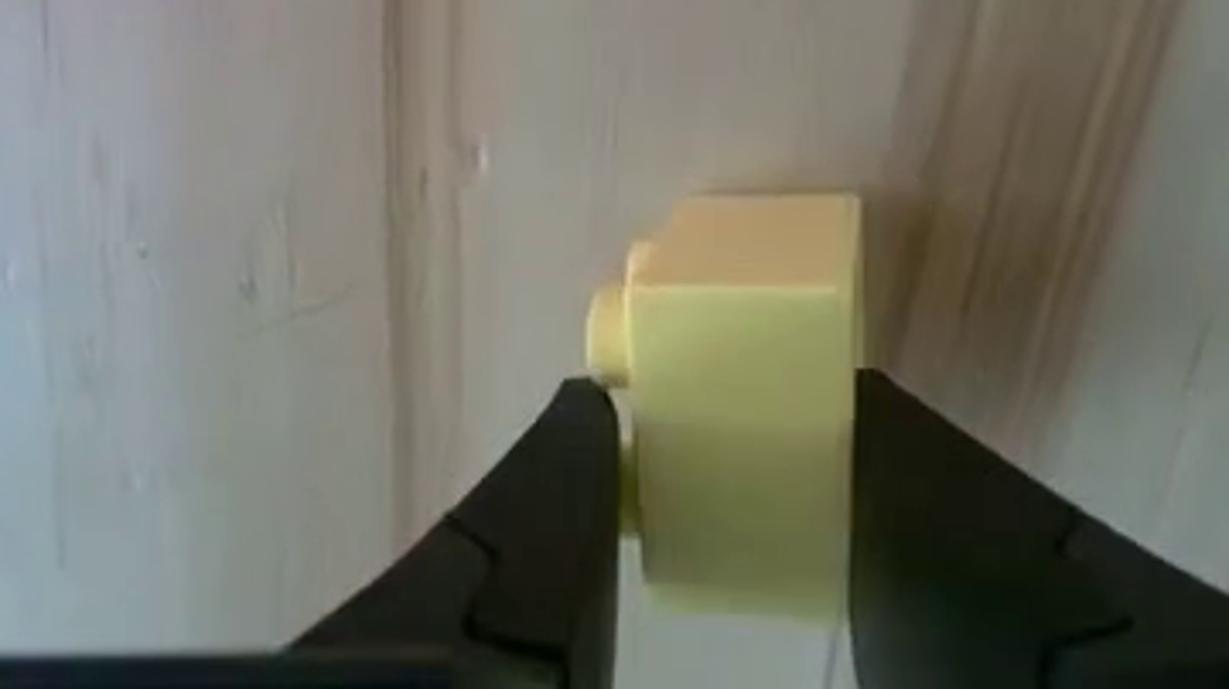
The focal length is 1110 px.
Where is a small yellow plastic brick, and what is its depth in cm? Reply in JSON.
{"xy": [728, 322], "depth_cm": 9.2}
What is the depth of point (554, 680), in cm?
6.2
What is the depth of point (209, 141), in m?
0.13
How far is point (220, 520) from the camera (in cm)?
14.6
